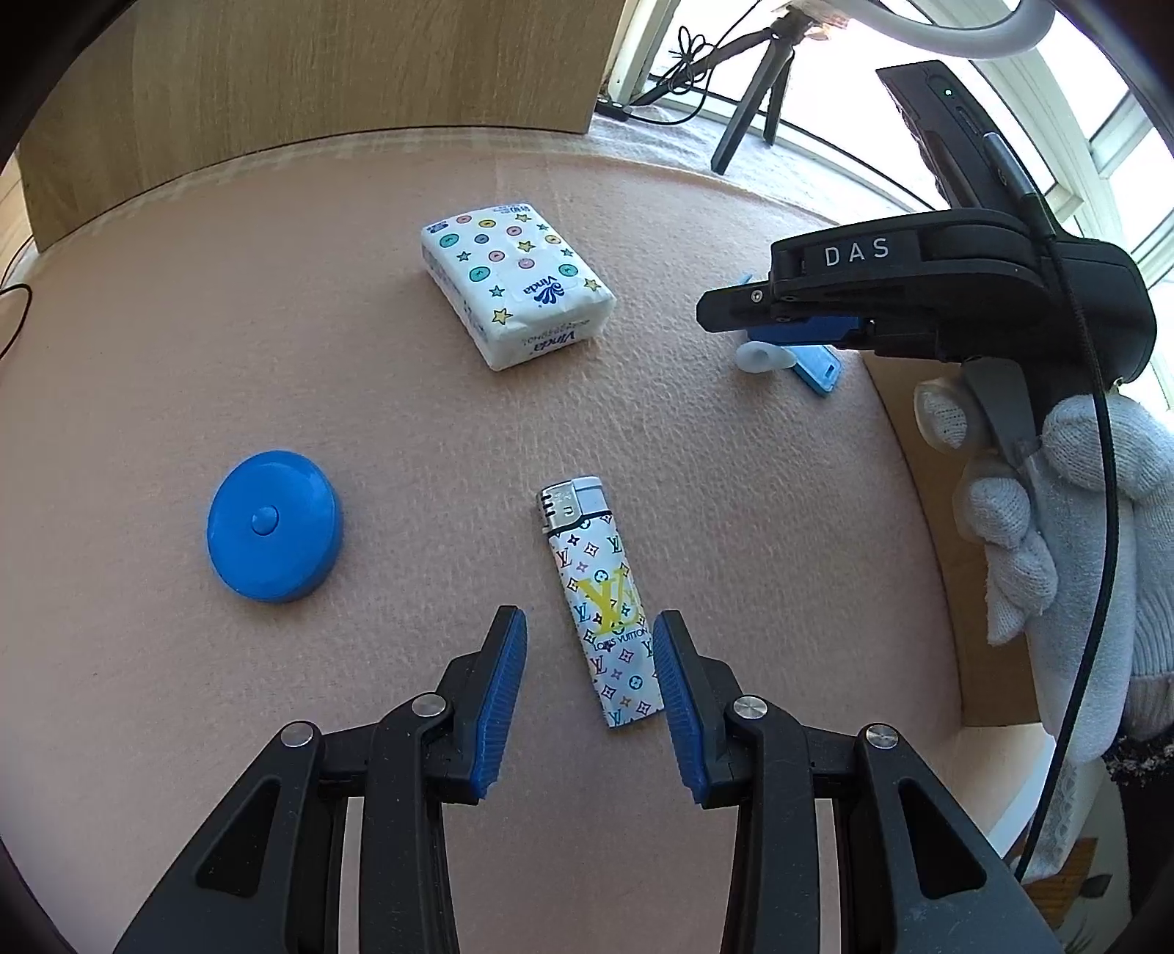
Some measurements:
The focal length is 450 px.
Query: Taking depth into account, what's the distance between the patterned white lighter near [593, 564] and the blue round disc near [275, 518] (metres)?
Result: I get 0.103 m.
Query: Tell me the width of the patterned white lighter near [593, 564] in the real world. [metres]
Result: 0.022 m, roughly.
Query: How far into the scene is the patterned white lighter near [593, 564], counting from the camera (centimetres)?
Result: 14.0 cm or so.
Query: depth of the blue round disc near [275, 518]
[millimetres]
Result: 116 mm from the camera.
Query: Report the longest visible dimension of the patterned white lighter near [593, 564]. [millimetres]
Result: Roughly 80 mm.
